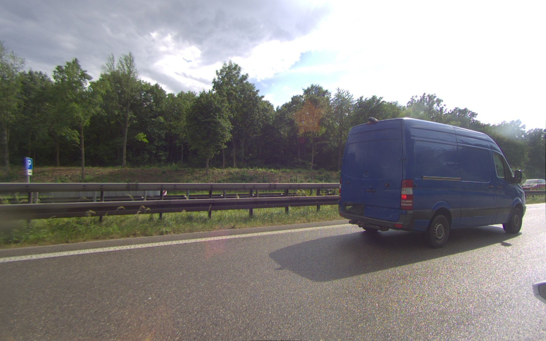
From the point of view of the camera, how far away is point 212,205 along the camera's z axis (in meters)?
7.73

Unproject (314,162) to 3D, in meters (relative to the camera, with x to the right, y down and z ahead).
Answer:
(8.46, -2.18, 60.50)

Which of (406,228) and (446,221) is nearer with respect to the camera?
(406,228)

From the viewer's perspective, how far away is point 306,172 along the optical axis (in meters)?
45.5

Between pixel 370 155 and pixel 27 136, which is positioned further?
pixel 27 136

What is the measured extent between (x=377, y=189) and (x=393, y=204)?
0.41m

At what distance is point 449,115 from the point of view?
68476 millimetres

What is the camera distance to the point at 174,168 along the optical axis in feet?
136

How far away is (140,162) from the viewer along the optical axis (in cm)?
4870

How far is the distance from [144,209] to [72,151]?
56936mm

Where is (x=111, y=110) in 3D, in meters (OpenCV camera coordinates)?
(-28.48, -10.33, 48.57)

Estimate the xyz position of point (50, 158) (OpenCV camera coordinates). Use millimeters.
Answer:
(-40816, -2378, 50836)

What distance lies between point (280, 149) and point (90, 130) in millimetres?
37931

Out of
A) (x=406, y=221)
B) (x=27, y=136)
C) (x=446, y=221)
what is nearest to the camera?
(x=406, y=221)

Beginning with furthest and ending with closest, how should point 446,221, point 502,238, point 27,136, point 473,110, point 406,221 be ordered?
point 473,110 → point 27,136 → point 502,238 → point 446,221 → point 406,221

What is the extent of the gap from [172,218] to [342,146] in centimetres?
467

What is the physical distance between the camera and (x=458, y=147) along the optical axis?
21.1 feet

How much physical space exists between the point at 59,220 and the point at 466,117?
8116 cm

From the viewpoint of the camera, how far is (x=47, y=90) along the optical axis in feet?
108

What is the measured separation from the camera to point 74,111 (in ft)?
108

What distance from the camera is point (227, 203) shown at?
25.9ft

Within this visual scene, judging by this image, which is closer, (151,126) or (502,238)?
(502,238)

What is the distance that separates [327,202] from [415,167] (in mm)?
1902
